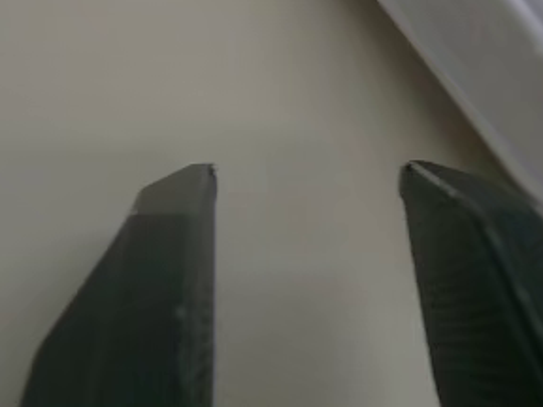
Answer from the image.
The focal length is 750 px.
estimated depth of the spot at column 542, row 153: 124 millimetres.
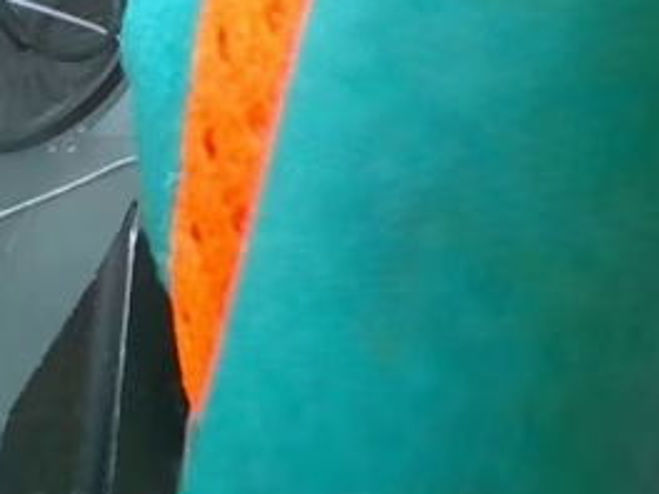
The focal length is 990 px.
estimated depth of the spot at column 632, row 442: 65 millimetres.
